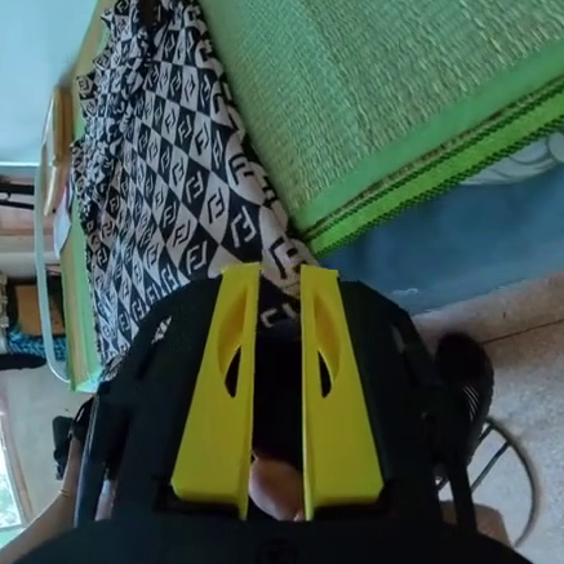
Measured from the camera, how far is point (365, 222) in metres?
0.218

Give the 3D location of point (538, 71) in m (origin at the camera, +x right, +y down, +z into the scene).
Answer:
(0.121, -0.099, 0.127)

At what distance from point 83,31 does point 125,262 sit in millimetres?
1208

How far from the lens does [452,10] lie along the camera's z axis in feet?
0.513

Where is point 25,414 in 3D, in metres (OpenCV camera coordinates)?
(-2.766, 1.432, 3.176)

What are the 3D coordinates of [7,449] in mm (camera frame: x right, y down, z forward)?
(-2951, 1802, 2981)

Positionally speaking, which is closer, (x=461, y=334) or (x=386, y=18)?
(x=386, y=18)

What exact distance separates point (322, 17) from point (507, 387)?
84.6cm

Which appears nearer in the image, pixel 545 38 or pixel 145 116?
pixel 545 38

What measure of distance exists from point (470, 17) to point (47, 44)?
5.195 ft

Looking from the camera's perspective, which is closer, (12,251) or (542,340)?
(542,340)

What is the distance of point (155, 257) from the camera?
1.394 ft

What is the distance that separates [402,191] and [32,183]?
7.272ft

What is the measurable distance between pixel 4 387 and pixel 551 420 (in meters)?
4.395

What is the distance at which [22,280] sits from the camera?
3.027 meters

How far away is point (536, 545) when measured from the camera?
25.08 inches

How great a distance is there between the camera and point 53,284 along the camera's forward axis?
303.7 centimetres

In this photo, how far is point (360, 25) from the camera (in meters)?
0.206

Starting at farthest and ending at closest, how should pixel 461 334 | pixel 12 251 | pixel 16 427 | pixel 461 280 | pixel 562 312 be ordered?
pixel 16 427
pixel 12 251
pixel 461 334
pixel 562 312
pixel 461 280

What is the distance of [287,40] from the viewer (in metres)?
0.264

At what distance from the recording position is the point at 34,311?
9.616ft

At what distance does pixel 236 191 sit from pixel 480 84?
19.5 centimetres

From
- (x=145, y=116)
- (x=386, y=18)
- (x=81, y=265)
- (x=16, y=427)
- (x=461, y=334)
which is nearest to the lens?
(x=386, y=18)
